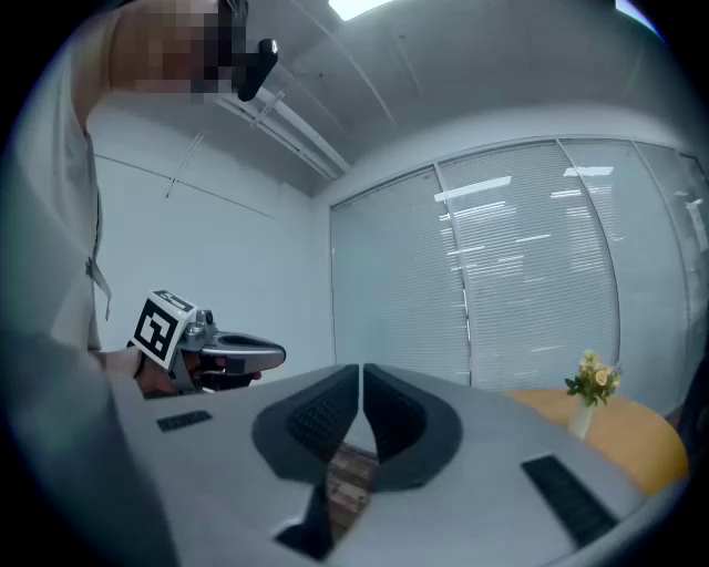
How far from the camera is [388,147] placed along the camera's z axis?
136.6cm

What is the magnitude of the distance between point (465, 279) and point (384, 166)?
1.211m

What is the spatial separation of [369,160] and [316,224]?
2.870ft

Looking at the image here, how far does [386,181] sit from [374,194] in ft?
0.499

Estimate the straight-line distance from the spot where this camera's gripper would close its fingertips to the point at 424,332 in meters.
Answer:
1.086

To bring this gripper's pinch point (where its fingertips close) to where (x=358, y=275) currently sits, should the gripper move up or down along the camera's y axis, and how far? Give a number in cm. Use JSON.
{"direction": "up", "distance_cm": 10.2}

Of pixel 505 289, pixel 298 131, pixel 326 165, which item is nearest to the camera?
pixel 505 289

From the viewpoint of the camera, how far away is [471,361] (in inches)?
33.82

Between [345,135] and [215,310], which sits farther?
[345,135]

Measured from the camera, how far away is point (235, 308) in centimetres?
101.0

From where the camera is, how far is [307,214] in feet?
5.725

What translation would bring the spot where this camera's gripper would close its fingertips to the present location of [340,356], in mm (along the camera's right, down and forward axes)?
(-142, 602, 1275)

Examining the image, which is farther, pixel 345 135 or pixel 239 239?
pixel 345 135

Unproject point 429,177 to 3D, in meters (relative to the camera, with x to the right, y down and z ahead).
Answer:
(0.566, -0.819, 1.143)

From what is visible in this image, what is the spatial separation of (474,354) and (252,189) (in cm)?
213.1

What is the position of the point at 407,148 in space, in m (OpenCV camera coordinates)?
(0.449, -1.204, 1.257)

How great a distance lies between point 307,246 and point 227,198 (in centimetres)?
84.9

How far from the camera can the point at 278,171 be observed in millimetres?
1516

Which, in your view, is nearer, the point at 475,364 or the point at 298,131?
the point at 475,364

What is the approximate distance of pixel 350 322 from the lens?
1.370m

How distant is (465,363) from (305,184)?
233.3 cm

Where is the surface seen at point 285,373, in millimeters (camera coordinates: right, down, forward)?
(-585, 750, 1187)

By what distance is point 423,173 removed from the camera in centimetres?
117.0

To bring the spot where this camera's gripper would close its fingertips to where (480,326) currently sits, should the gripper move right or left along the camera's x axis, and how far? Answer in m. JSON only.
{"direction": "right", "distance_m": 0.754}

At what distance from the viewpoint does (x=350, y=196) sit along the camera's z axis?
1509 millimetres

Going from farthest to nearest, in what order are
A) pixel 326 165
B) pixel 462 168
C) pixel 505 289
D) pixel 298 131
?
pixel 326 165 → pixel 298 131 → pixel 462 168 → pixel 505 289

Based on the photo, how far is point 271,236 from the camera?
1.349 m
